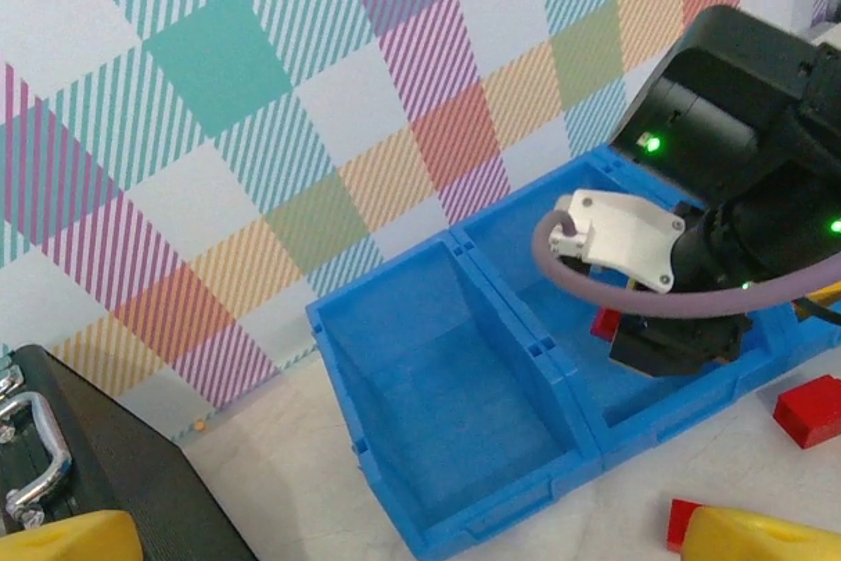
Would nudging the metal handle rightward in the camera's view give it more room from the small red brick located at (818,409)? no
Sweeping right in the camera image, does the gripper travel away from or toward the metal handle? away from
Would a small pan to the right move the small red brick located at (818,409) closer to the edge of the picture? no
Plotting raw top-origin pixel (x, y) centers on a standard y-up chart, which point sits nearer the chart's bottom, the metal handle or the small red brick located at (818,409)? the small red brick
